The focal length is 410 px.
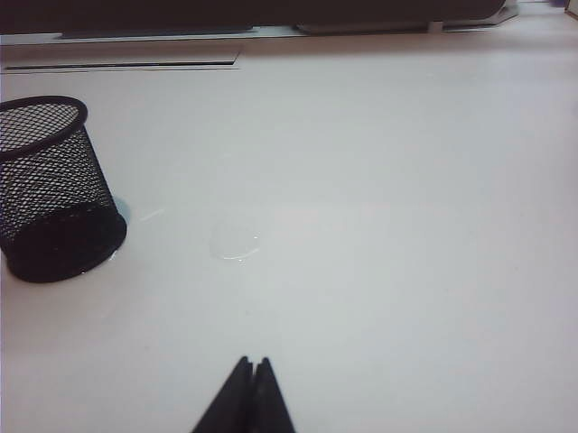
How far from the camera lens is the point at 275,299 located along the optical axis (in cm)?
25.8

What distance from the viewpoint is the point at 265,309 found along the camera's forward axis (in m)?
0.25

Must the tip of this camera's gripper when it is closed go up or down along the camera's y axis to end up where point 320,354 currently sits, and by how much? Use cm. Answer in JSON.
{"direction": "down", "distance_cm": 4.0}

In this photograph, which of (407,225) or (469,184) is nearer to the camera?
(407,225)

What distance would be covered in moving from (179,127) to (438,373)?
1.187ft

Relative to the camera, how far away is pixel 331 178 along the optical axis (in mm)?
363

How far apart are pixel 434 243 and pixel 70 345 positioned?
242mm

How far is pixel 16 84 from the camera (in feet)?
1.94

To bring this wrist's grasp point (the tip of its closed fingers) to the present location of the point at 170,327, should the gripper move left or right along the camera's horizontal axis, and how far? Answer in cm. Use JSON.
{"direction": "left", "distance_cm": 6.5}

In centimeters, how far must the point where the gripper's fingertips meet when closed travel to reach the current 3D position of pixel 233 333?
15.1

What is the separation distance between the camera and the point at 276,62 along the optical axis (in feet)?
2.00

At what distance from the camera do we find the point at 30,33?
2.463 ft

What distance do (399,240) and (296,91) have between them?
296 millimetres

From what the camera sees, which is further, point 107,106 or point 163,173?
point 107,106

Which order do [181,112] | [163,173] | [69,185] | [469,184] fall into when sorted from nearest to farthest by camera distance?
[69,185] < [469,184] < [163,173] < [181,112]

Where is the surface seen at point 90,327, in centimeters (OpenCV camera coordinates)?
(-12.2, 6.8, 24.8)

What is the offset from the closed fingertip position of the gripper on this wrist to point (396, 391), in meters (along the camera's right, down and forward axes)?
(0.061, 0.052, 0.113)

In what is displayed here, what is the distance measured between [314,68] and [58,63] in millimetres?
409

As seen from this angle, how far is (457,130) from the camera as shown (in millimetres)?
421

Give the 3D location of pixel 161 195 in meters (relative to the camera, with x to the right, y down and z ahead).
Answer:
(-0.115, -0.017, 0.355)

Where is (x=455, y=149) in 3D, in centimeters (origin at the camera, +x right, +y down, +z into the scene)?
(15.4, -6.3, 39.2)

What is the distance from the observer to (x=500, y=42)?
0.64 metres

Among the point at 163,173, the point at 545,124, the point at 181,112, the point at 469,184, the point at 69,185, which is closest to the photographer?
the point at 69,185

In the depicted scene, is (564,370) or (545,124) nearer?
(564,370)

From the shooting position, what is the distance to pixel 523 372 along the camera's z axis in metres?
0.21

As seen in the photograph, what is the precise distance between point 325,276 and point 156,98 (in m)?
0.37

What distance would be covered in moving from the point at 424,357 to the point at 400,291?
0.152ft
